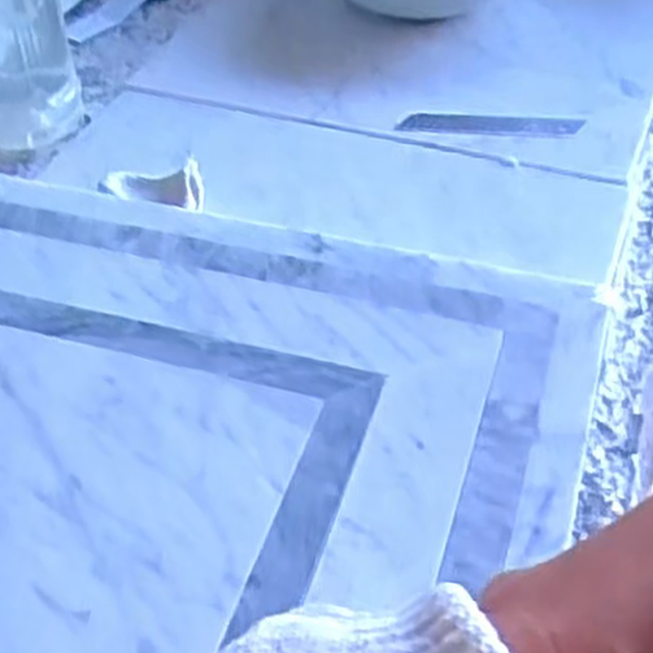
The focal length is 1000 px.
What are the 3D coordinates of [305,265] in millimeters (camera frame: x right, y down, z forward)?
(-10, -28, 459)

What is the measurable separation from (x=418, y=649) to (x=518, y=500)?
12.6 cm

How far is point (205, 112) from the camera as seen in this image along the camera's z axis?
1.901ft

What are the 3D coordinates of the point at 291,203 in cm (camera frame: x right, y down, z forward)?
(-1.8, -6.3, 50.4)

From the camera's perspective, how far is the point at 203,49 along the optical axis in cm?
63.8

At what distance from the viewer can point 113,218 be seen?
0.488 metres

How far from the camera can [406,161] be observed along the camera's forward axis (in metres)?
0.546

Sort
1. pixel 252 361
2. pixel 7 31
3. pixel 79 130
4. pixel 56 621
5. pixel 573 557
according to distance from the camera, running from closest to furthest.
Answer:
pixel 573 557 < pixel 56 621 < pixel 252 361 < pixel 7 31 < pixel 79 130

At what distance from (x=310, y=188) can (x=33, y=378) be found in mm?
179

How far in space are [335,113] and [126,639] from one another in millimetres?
344

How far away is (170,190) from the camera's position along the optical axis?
1.645 feet

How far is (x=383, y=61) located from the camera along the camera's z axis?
624mm

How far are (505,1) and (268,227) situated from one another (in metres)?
0.258

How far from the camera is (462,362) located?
417 millimetres

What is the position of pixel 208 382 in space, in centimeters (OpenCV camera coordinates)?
(-4.9, 2.3, 40.8)

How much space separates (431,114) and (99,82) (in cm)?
21.5

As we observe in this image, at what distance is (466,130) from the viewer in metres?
0.555

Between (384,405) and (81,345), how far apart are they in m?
0.133

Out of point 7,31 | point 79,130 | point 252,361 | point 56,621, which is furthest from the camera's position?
point 79,130

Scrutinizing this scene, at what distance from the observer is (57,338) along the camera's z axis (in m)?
0.426

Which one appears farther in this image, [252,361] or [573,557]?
[252,361]

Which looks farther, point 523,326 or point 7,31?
point 7,31

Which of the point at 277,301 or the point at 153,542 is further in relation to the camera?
the point at 277,301
